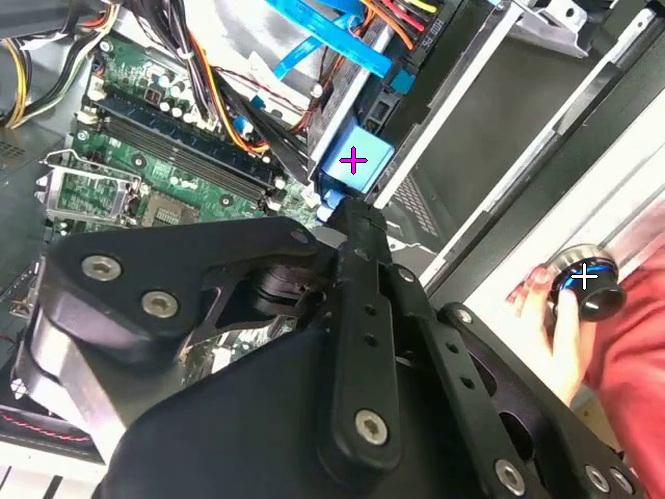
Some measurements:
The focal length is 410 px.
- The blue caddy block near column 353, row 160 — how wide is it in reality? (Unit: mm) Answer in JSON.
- {"estimate_mm": 27}
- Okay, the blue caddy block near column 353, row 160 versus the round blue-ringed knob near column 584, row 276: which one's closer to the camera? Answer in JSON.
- {"estimate": "blue caddy block"}
